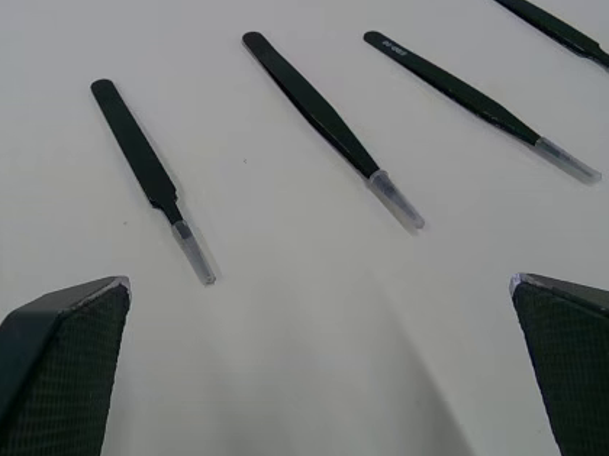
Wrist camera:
closer one? the point at x=58, y=446 / the point at x=608, y=222 -> The point at x=58, y=446 is the nearer one.
What distance separates the point at x=193, y=226 from the camera? -> Around 6.6 inches.
How far is the point at x=132, y=238 from me, looking through this camera? -> Estimated at 6.4 inches.
Checking: how far is the point at x=408, y=196 from my camera right now? -> Approximately 7.1 inches.
So is the point at x=563, y=395 further from the camera than 2 inches, would you say? -> Yep
Estimate the real-world distance between the point at x=132, y=238 and the point at x=382, y=99. -> Best guess: 4.1 inches.
